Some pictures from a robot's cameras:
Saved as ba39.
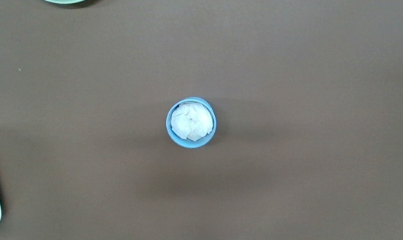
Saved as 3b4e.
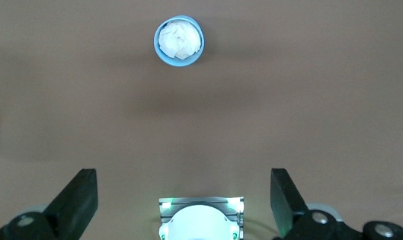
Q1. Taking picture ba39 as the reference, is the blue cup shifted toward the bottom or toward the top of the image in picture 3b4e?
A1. toward the top

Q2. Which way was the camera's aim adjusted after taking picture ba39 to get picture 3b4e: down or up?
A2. down

